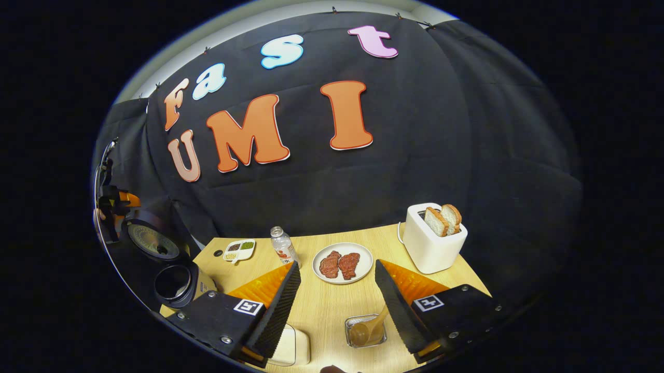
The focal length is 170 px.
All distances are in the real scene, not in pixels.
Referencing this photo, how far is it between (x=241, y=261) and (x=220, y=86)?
87.3 cm

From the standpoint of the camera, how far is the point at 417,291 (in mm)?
82

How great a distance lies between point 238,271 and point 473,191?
1.121m

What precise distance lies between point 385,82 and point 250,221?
0.937m

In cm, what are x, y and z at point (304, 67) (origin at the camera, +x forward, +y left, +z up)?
(46.9, 11.1, 54.0)

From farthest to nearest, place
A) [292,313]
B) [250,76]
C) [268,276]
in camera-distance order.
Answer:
1. [250,76]
2. [292,313]
3. [268,276]

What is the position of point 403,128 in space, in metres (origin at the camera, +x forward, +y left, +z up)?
(0.568, -0.274, 0.274)

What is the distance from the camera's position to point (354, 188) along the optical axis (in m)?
0.672

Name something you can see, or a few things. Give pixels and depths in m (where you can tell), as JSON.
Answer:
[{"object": "small bottle", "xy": [284, 247], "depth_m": 0.451}, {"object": "small clear chopstick holder", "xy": [365, 331]}, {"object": "divided condiment dish", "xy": [239, 250], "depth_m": 0.612}, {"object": "white rice container", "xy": [291, 344]}, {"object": "black rice cooker", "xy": [176, 284]}, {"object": "wooden table", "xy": [321, 305], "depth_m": 0.345}]

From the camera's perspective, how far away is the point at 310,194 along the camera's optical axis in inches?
26.95

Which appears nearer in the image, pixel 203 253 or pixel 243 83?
pixel 243 83

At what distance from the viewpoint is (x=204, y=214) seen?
0.750 meters

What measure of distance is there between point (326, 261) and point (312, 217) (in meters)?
0.270

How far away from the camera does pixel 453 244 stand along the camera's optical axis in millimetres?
310

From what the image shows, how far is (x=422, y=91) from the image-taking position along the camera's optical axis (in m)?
0.497

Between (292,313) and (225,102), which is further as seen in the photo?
(225,102)

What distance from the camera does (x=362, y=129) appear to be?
1.895ft

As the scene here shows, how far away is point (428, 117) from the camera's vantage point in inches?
21.24
